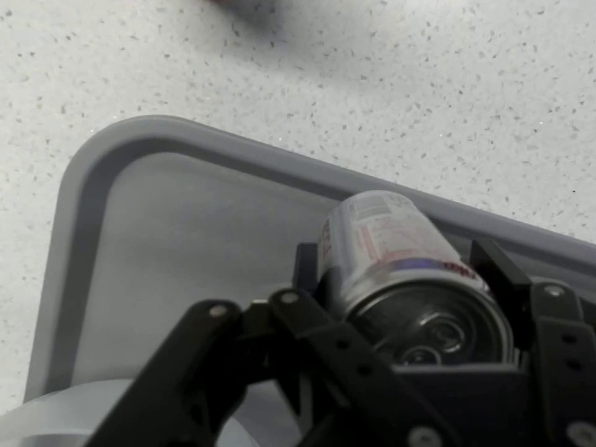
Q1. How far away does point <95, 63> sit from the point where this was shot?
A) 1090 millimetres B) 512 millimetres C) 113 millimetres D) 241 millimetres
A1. D) 241 millimetres

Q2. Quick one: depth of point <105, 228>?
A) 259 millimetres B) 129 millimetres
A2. A) 259 millimetres

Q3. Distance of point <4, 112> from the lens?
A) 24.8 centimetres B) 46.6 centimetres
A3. A) 24.8 centimetres

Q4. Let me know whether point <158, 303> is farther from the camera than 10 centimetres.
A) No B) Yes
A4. B) Yes

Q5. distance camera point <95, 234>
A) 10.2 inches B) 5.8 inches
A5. A) 10.2 inches

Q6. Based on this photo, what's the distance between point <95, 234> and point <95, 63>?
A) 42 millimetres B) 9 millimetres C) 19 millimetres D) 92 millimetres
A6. D) 92 millimetres

